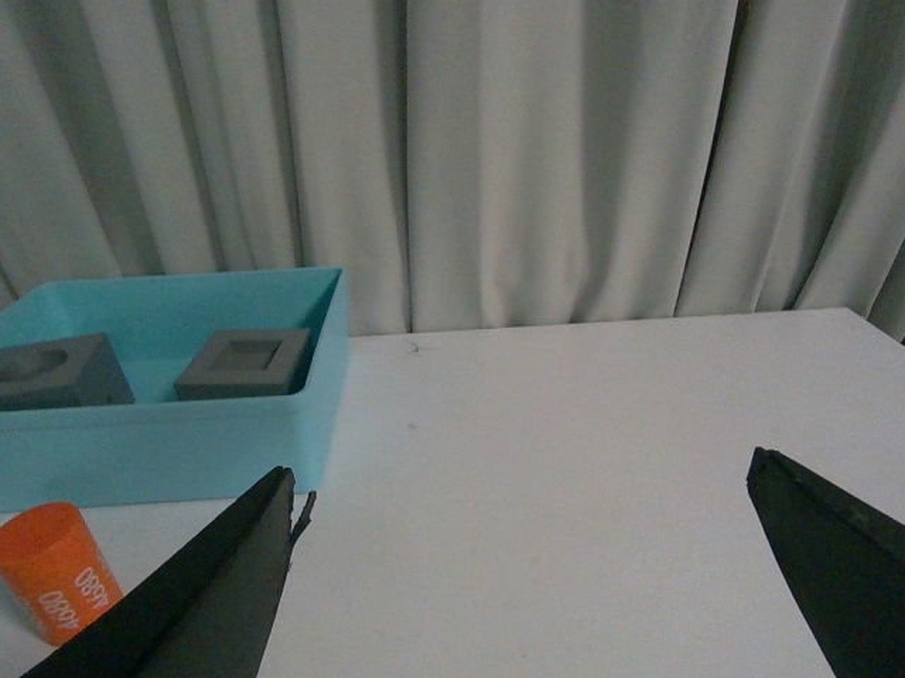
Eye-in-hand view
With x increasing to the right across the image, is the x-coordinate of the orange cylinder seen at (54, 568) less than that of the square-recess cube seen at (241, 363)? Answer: Yes.
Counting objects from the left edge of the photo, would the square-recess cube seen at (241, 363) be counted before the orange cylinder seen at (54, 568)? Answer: No.
